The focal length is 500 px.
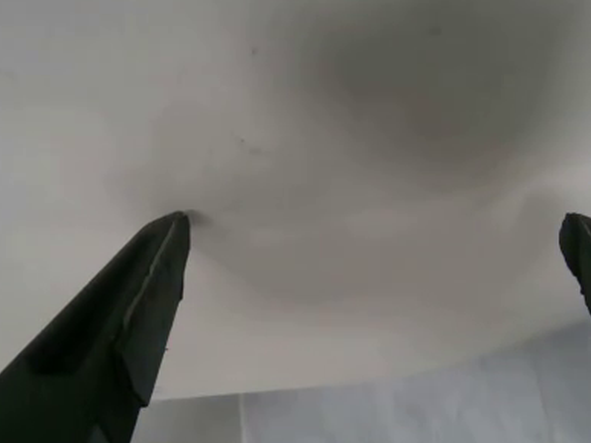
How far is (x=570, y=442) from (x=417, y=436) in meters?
0.211

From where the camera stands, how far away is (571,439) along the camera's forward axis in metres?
0.567

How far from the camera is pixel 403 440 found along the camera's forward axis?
715 mm

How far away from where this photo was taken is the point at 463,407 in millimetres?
659

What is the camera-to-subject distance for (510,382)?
0.618 m

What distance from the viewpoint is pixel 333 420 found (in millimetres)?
799

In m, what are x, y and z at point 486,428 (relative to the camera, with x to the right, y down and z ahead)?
(0.256, 0.278, 0.637)

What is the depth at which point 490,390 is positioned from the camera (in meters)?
0.634

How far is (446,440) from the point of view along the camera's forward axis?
671 mm

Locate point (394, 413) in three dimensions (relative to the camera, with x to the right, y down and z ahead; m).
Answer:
(0.149, 0.288, 0.727)

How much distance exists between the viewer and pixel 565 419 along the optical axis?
573 mm

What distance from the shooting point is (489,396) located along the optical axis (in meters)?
0.636

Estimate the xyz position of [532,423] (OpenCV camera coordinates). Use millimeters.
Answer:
(302, 258, 599)
